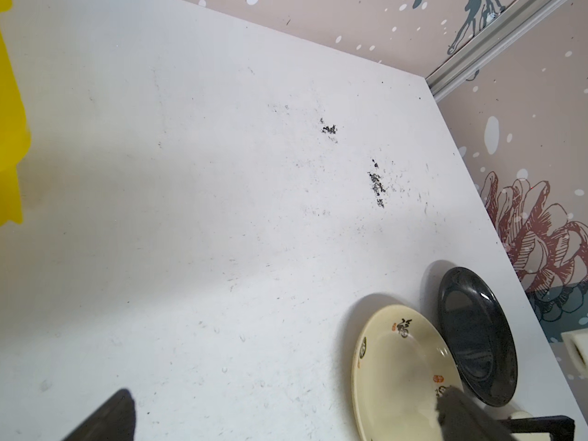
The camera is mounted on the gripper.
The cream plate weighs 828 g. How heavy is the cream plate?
828 g
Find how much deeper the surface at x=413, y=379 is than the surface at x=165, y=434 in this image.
13.2 centimetres.
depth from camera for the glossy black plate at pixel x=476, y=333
It's 40.0 centimetres away.
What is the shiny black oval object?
It is a plate.
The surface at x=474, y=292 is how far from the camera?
Around 41.8 centimetres.
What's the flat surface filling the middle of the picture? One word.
Table
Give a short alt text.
Two plates on a scuffed white table
